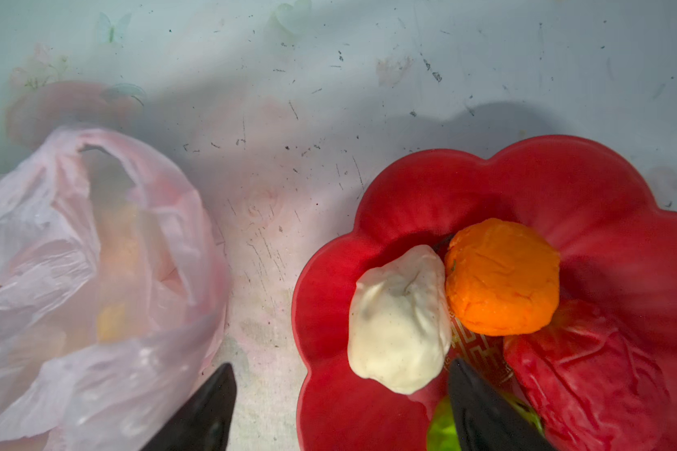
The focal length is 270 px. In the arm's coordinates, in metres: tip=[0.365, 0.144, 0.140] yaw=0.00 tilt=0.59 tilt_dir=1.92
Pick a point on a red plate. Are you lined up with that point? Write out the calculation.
Red plate: at (642, 255)
Going straight down, the gripper lands at: (361, 321)
Error right in the image ≈ 0.159 m
Error up in the image ≈ 0.036 m
Image right, in the arm's axes = (cos(yaw), sin(yaw)) = (cos(0.00), sin(0.00)) = (1.000, 0.000)
Image up, in the arm's axes = (-sin(yaw), cos(yaw)) = (0.000, 1.000)
Move = error right × image right + error up × image up = 0.159 × (1.000, 0.000) + 0.036 × (0.000, 1.000) = (0.159, 0.036) m
Goal = tip + move = (0.365, 0.144) + (0.159, 0.036) = (0.524, 0.180) m
Distance to move = √(0.159² + 0.036²) = 0.163 m
Lined up (within 0.02 m)? 0.163 ≥ 0.02, so no
